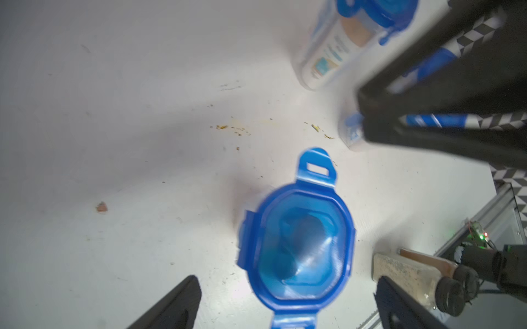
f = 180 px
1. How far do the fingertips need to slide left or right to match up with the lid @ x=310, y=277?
right 2.1 cm
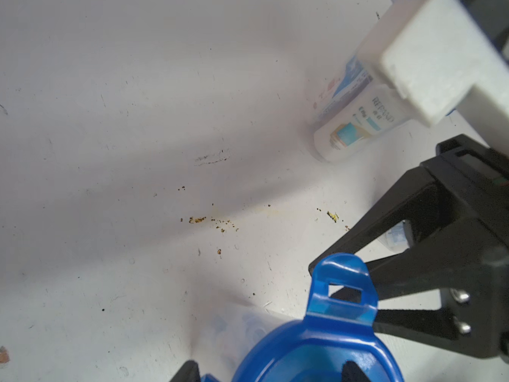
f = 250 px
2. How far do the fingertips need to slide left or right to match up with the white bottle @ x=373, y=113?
right 9.3 cm
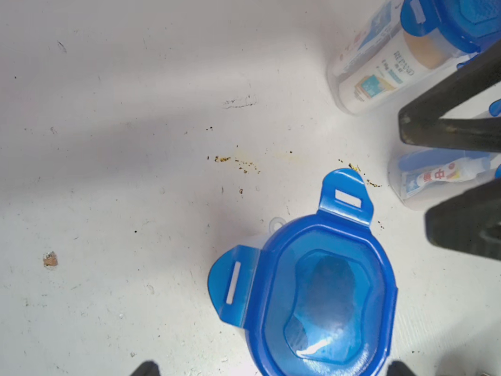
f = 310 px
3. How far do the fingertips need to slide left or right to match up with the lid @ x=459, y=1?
right 14.1 cm
